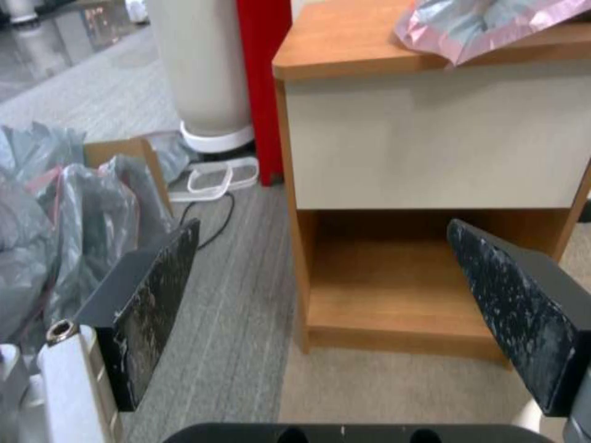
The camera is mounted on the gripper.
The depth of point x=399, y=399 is 0.535 m.
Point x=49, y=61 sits 2.664 m from the camera.
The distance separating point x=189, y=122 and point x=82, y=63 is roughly 2.154 m.
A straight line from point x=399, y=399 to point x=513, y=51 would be 0.440 m long.
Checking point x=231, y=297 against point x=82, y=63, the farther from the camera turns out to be point x=82, y=63.
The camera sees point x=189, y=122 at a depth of 1.067 m.
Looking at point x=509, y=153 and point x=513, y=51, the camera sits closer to point x=513, y=51.
